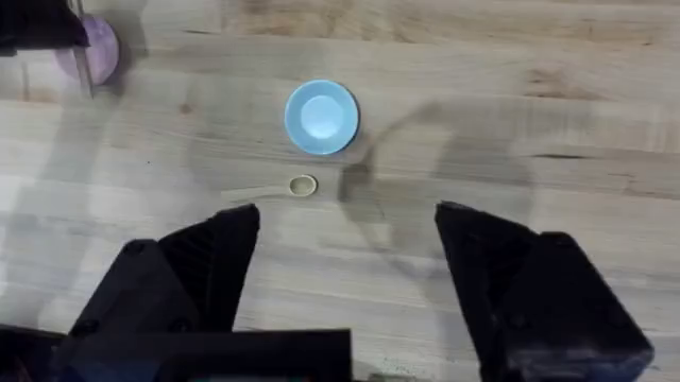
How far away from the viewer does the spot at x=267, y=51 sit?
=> 16.5 in.
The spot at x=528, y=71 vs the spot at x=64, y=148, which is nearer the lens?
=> The spot at x=528, y=71.
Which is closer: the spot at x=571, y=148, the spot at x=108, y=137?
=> The spot at x=571, y=148.
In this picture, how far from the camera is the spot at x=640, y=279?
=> 15.8 in.
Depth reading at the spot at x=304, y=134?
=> 16.5 in.
